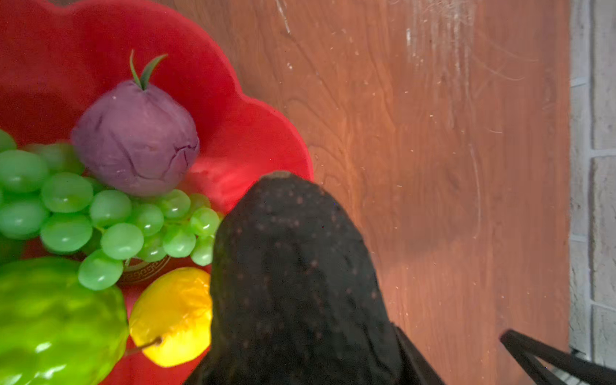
Between the dark avocado at 295,274 and the bumpy green ball at 32,331, the nearer to the camera turns out to be the dark avocado.
The surface at 467,107 is more remote from the camera than the surface at 258,40 by 4 in.
Seen from the camera, the purple bulb at 135,141 lies at a depth of 5 in.
Of the surface at 340,123 and the surface at 483,123, the one nearer the lens is the surface at 340,123.
